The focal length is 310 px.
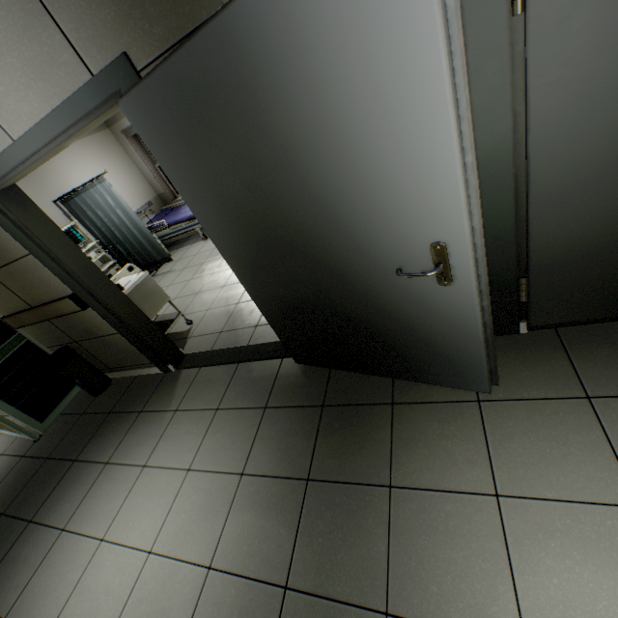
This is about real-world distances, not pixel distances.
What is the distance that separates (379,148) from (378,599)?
1864 millimetres

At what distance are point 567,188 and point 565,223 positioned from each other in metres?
0.18

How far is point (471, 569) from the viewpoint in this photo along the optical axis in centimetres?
131

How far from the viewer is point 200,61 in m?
1.16

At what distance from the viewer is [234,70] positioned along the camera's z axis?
1.13 m

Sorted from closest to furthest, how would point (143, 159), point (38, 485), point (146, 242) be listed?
1. point (38, 485)
2. point (146, 242)
3. point (143, 159)

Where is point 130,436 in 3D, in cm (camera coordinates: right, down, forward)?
(-165, 119, 287)

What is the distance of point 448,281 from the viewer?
1.34 m

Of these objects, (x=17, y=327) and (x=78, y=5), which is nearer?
(x=78, y=5)

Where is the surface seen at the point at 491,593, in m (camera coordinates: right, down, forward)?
(0.73, 1.13, 1.23)

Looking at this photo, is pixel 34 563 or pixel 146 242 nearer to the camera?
pixel 34 563

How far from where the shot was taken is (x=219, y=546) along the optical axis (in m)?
1.81

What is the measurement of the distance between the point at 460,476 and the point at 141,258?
630 centimetres

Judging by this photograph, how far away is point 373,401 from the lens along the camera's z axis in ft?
6.86

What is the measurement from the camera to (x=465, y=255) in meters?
1.24

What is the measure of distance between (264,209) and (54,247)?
2.08 meters

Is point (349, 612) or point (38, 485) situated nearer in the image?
point (349, 612)

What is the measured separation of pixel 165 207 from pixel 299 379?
22.0 feet

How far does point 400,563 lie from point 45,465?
3.49 metres

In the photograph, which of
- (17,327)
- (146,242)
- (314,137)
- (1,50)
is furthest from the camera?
(146,242)

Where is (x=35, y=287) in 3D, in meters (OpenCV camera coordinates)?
(-2.57, -0.20, 2.90)

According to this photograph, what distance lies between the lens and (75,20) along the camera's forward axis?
1.39 meters

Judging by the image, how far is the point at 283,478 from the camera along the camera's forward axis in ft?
6.40
